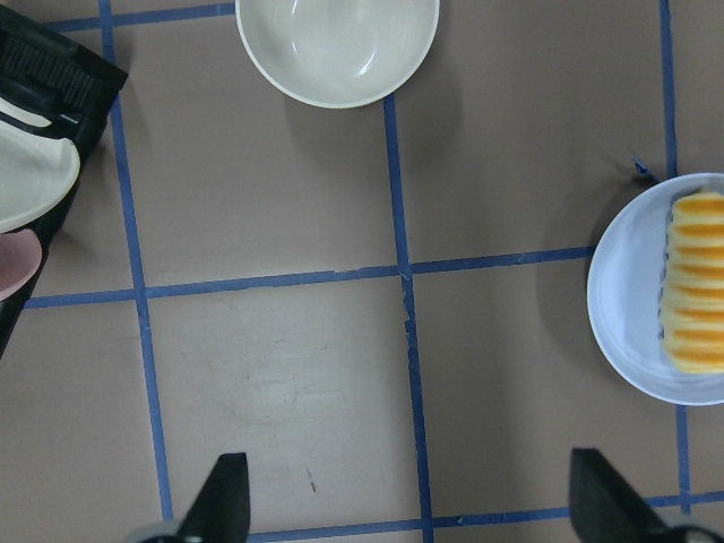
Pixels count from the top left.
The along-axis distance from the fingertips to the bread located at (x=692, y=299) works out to 276 mm.
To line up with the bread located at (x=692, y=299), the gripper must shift right.
